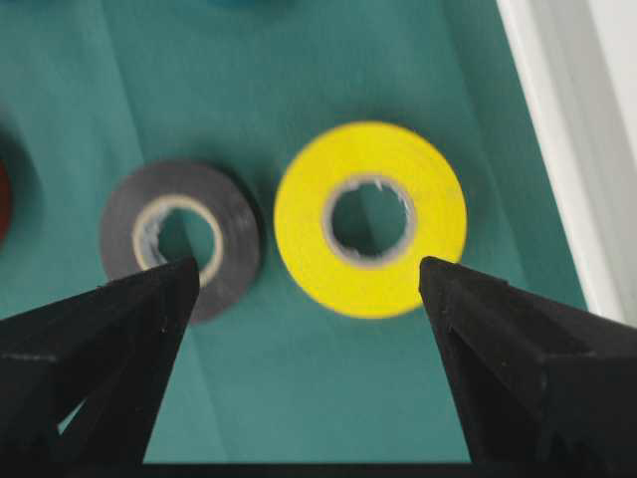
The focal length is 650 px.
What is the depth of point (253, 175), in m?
0.269
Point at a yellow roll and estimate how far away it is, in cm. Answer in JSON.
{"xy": [354, 154], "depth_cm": 24.7}
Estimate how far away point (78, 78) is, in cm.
27.0
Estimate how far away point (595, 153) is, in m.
0.252
